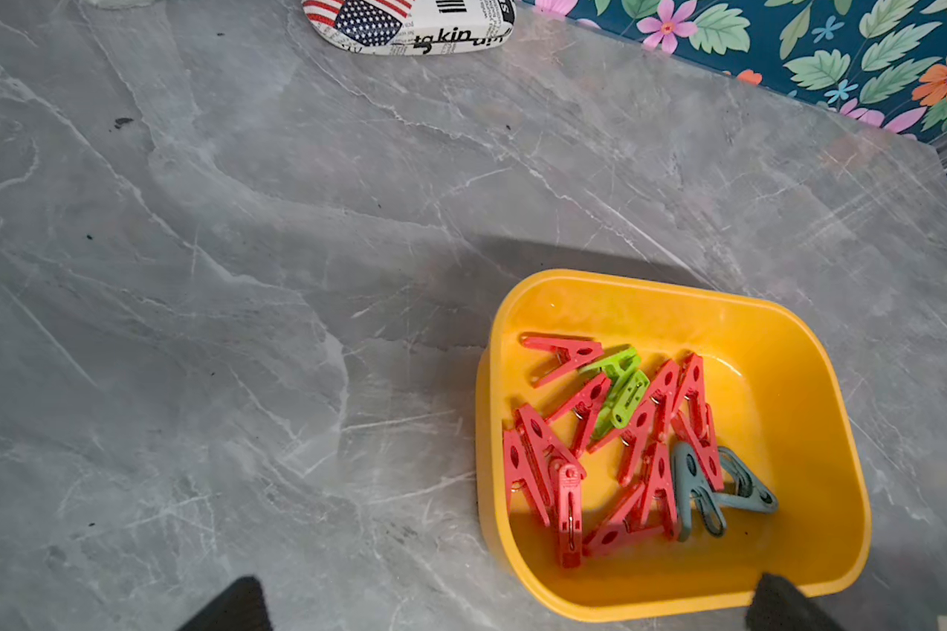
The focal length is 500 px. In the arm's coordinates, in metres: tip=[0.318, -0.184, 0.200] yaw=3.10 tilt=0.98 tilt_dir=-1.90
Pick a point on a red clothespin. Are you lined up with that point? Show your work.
Red clothespin: pixel (578, 351)
Going straight down, the gripper lands at: (378, 586)
Error right in the picture ≈ 0.114 m
Error up in the picture ≈ 0.131 m
Picture right, in the arm's axes = (cos(yaw), sin(yaw)) = (cos(3.10), sin(3.10)) = (-0.999, 0.042)
Picture up, in the arm's axes = (-sin(yaw), cos(yaw)) = (-0.042, -0.999)
Move = error right × picture right + error up × picture up = 0.114 × (-0.999, 0.042) + 0.131 × (-0.042, -0.999) = (-0.119, -0.126) m
New position = tip + move = (0.318, -0.184) + (-0.119, -0.126) = (0.199, -0.310) m
Distance to move = √((-0.119)² + (-0.126)²) = 0.173 m
Lined up (within 0.02 m)? 0.173 ≥ 0.02, so no
